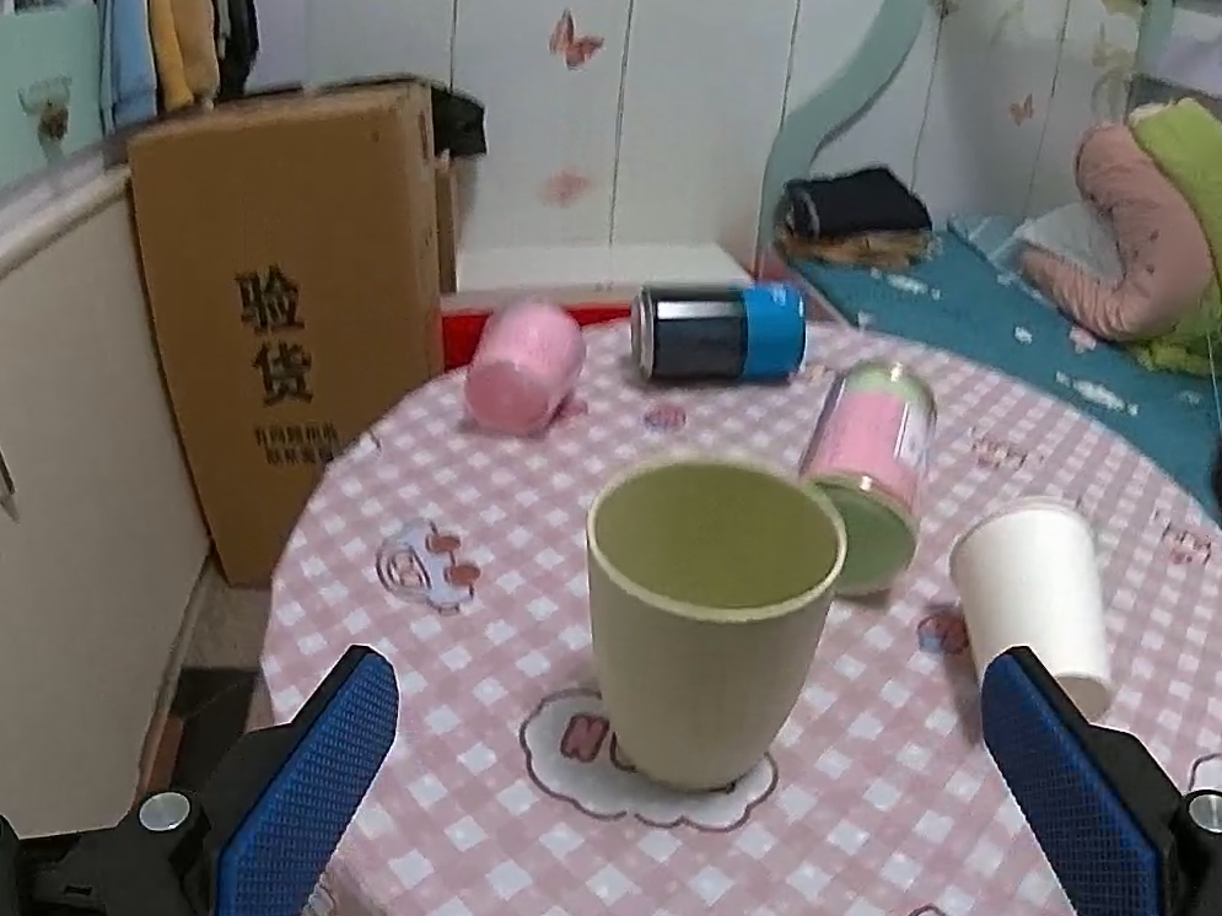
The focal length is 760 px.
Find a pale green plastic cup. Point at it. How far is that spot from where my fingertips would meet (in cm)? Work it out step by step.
Where the fingertips would meet: at (688, 639), depth: about 13.1 cm
Pale green plastic cup: at (710, 620), depth: about 19.5 cm
Ahead = object depth - fingertip depth = 19.5 - 13.1 = 6.4 cm
Right of the fingertips: about 0.6 cm
Down from the fingertips: about 1.2 cm
Total distance = sqrt(ahead^2 + right^2 + down^2) = sqrt(6.4^2 + 0.6^2 + 1.2^2) = 6.5 cm
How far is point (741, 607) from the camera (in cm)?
27.7
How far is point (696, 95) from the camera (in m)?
1.650
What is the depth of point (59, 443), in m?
0.693
